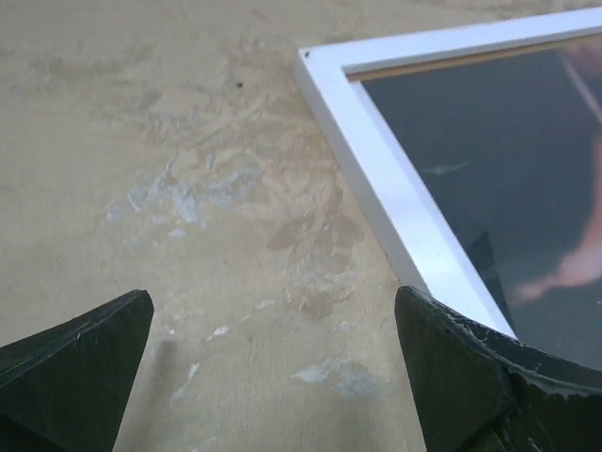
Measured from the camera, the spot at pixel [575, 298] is 0.189 meters away.
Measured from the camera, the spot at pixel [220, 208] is 0.202 meters away.
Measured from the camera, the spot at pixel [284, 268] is 0.189 meters away.
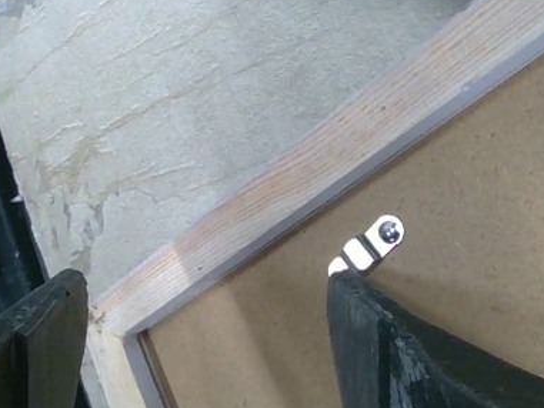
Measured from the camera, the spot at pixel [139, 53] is 0.214 meters away.
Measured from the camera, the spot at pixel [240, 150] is 0.188 meters away.
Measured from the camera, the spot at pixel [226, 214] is 0.165 meters away.
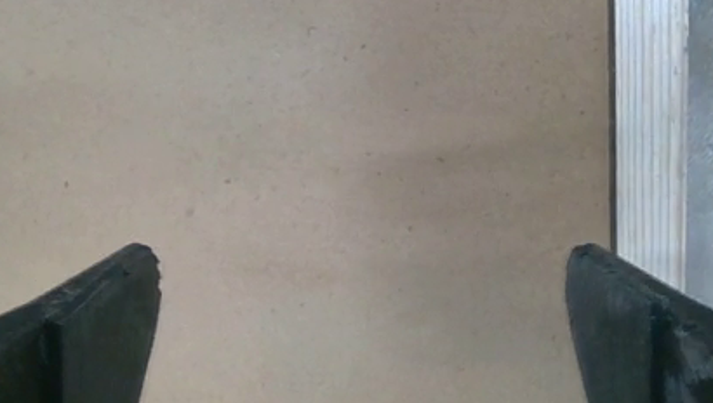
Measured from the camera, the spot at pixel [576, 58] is 0.186 meters away.
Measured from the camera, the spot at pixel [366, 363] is 0.225 meters away.
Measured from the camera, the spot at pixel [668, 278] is 0.193 meters away.
